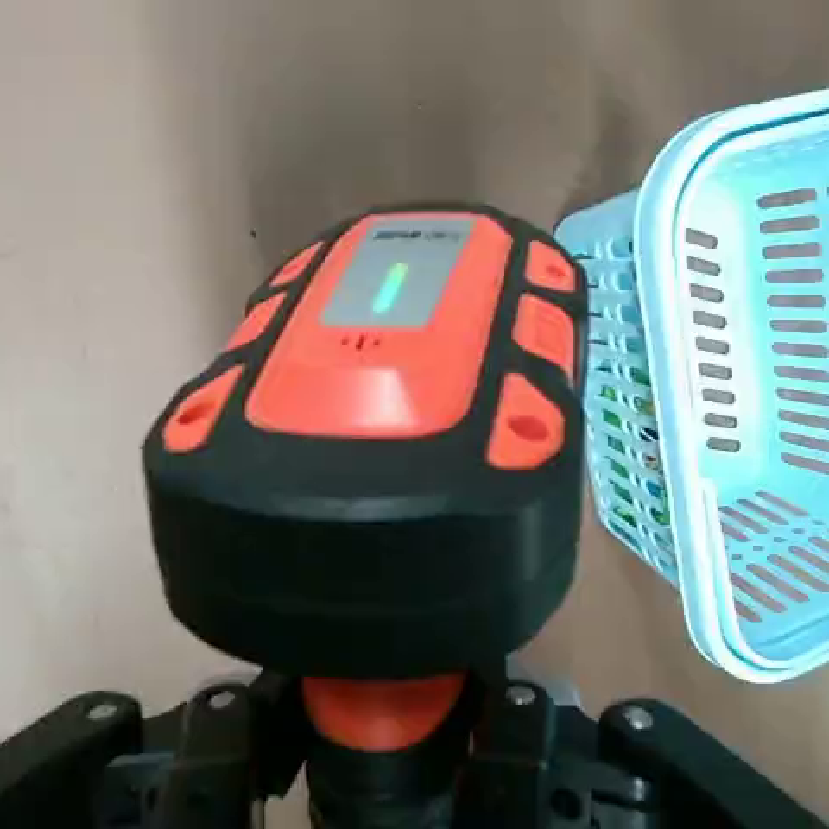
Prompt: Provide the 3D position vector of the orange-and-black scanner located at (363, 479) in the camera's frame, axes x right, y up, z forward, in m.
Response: (-0.009, -0.007, 0.079)

